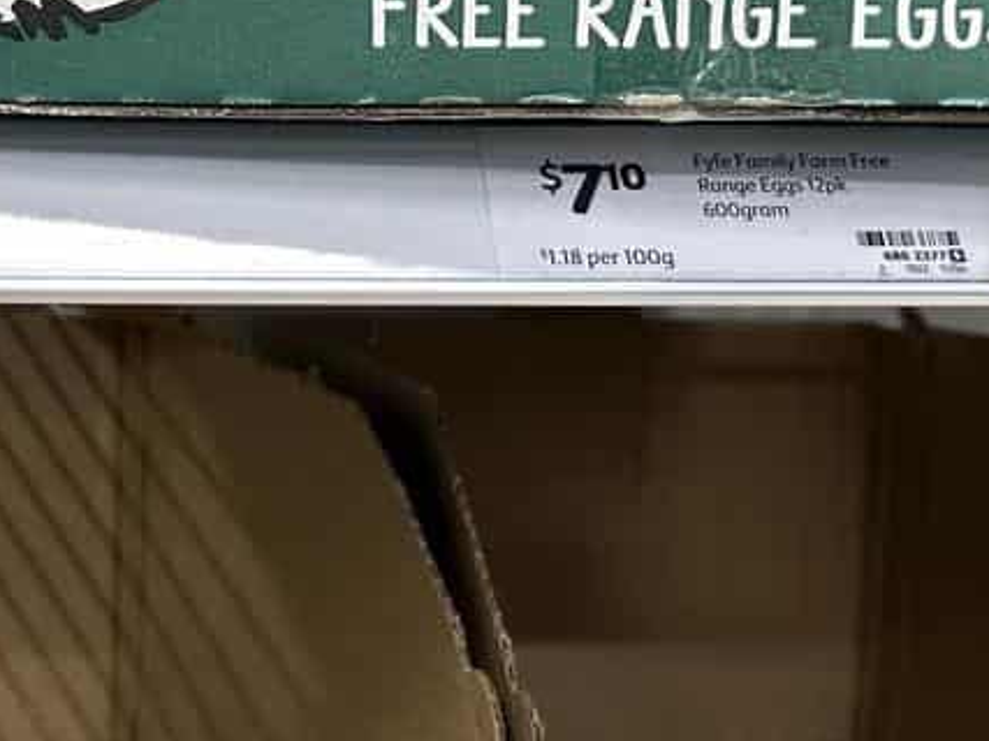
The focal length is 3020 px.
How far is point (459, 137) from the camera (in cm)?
60.5
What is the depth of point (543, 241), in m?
0.594
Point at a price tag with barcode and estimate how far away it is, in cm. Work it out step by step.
Pixel: (723, 209)
Edges: (494, 197), (978, 232)
Apparent span = sqrt((978 - 494)**2 + (232 - 197)**2) = 485 px
Physical span ~ 9.7 cm
Distance from the camera = focal length * physical span / apparent span = 3020 * 9.7 / 485 = 60.4 cm
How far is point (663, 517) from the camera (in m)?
1.082
